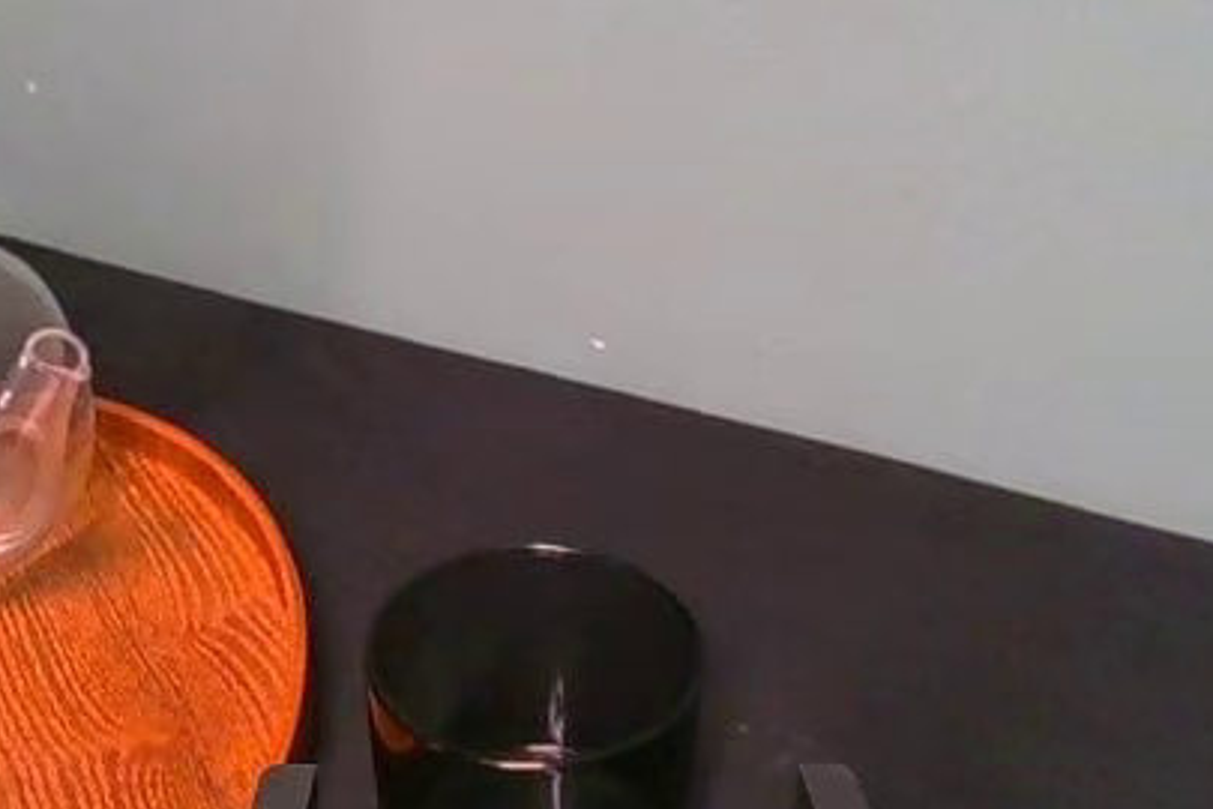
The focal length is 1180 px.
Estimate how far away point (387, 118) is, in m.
0.44
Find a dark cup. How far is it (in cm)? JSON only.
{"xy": [531, 669], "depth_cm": 25.5}
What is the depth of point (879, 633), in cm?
31.0
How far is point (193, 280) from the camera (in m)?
0.54
